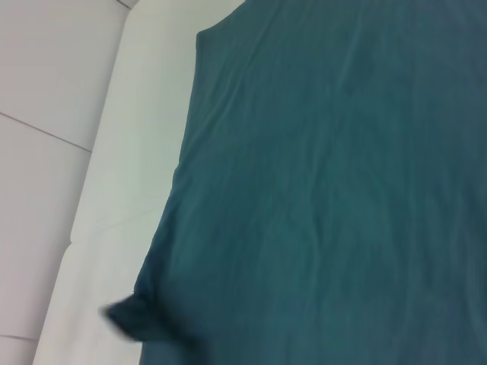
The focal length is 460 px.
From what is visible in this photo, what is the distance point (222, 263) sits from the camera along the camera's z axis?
481 millimetres

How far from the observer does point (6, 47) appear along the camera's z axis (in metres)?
0.914

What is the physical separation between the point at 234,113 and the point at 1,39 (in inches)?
24.00

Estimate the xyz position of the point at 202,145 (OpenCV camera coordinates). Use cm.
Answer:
(-5.9, -5.2, 60.3)

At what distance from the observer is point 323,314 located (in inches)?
14.19

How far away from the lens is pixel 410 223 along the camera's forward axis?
331 millimetres

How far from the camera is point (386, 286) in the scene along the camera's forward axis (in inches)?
12.89

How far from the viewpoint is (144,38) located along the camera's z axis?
945mm

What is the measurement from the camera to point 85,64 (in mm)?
1013

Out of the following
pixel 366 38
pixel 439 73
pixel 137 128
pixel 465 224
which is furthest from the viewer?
pixel 137 128

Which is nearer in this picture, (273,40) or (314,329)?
(314,329)

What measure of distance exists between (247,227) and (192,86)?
306 millimetres

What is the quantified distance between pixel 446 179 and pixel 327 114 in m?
0.148

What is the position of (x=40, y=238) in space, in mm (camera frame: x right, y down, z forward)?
(-391, 103, 877)

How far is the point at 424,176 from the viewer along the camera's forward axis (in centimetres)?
33.5

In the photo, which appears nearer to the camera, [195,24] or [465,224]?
[465,224]

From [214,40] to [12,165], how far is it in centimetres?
47.2

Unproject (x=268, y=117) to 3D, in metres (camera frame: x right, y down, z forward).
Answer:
(0.023, -0.076, 0.512)

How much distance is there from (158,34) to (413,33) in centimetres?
60.8

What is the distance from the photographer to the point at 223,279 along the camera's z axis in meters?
0.470

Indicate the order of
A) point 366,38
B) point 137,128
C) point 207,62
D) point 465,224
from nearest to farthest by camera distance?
1. point 465,224
2. point 366,38
3. point 207,62
4. point 137,128

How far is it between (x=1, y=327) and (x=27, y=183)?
0.264 m
